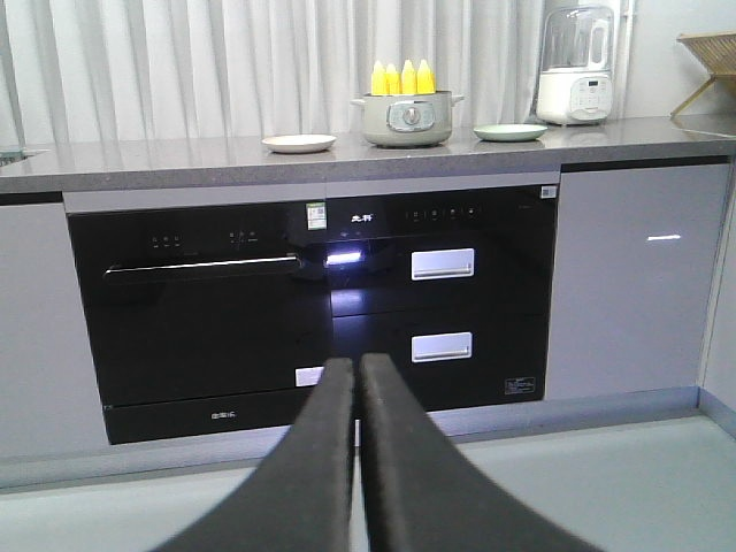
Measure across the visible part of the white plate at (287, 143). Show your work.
Actual size ≈ 18.0 cm
Opposite edges: (262, 143), (332, 143)
Apparent size = 332 − 262 = 70 px
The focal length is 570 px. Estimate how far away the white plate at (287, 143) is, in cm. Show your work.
Depth = focal length × actual size / apparent size = 570 × 18.0 / 70 = 146.6 cm
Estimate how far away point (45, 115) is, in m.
1.82
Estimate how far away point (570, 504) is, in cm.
137.7
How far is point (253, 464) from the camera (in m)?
1.56
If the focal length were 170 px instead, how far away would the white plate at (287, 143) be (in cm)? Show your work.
Depth = focal length × actual size / apparent size = 170 × 18.0 / 70 = 43.7 cm
